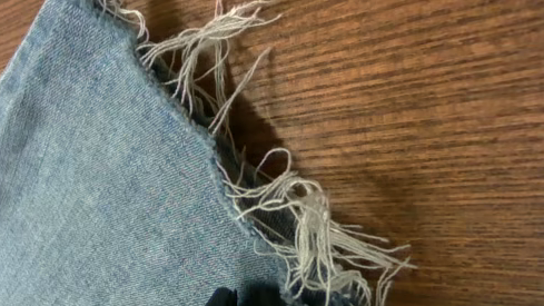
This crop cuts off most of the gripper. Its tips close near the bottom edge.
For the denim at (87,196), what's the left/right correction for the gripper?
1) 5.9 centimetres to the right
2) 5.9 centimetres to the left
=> 2
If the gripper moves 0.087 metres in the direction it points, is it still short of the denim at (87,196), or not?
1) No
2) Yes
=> 1
